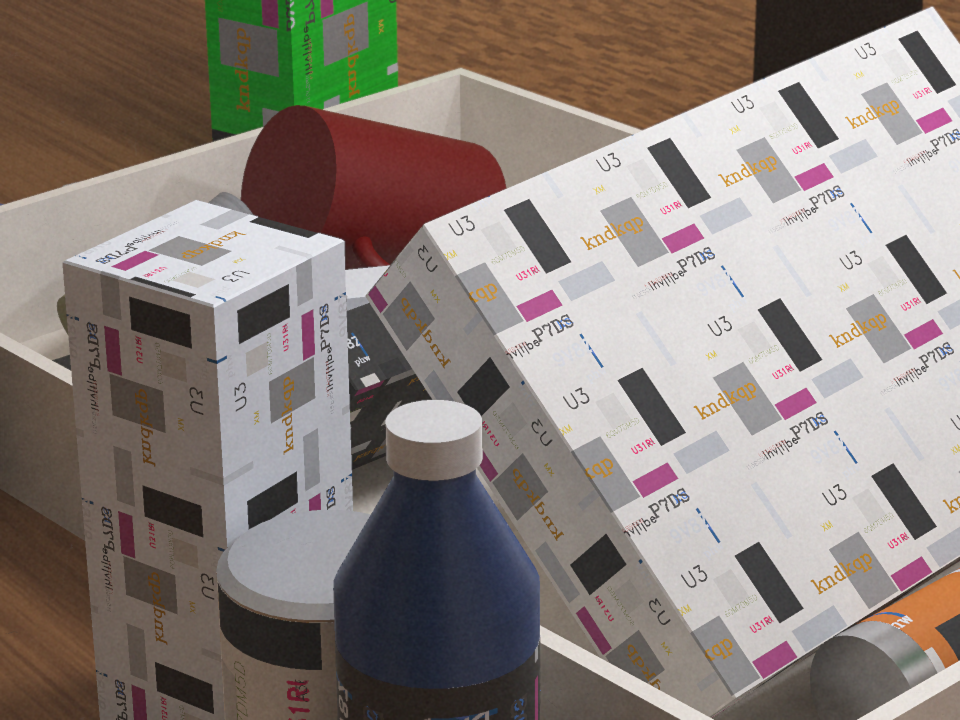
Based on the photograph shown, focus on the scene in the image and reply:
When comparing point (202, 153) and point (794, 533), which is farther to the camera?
point (202, 153)

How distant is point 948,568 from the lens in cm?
110.1

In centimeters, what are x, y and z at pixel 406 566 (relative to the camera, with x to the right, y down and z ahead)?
(-2.3, 6.4, 80.7)

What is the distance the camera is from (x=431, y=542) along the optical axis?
2.643ft

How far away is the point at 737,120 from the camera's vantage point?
106.4 centimetres

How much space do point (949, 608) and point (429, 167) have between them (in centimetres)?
43.5

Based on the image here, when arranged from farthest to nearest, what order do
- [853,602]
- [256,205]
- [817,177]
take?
[256,205] > [817,177] > [853,602]

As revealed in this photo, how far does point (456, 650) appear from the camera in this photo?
807mm

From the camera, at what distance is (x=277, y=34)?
1463 millimetres

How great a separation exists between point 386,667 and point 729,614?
180 millimetres

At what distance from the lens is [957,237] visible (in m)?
1.087

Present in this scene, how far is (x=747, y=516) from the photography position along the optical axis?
38.24 inches

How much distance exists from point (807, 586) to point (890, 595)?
0.037 metres

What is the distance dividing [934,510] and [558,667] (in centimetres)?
18.9

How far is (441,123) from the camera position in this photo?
4.828 feet

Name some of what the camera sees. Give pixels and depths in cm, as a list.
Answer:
- box (197, 430): 90.1 cm
- bottle (436, 587): 80.5 cm

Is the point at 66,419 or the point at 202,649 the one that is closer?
the point at 202,649

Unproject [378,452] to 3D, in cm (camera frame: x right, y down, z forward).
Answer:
(-4.6, 4.2, 118.8)
